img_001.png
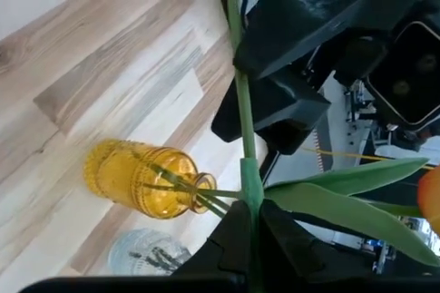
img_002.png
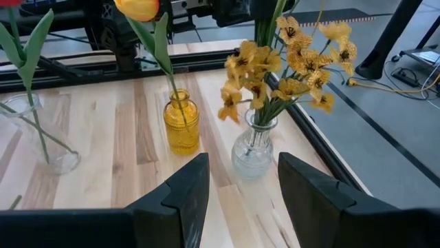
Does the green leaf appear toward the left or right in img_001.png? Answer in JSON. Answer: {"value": "right"}
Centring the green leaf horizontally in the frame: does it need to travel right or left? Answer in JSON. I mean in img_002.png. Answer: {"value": "right"}
